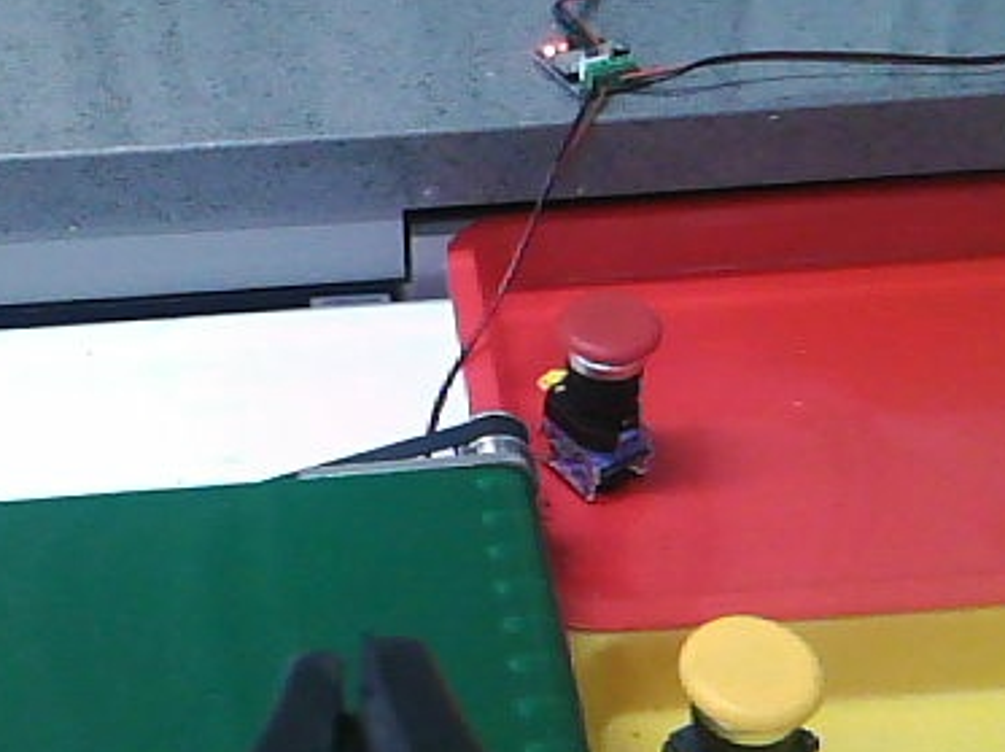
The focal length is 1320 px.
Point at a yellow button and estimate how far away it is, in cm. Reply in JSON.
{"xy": [750, 675], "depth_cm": 35.6}
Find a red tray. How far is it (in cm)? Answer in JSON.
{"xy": [930, 394], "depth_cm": 54.9}
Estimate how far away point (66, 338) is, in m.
0.626
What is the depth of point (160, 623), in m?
0.395
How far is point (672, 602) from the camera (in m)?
0.439
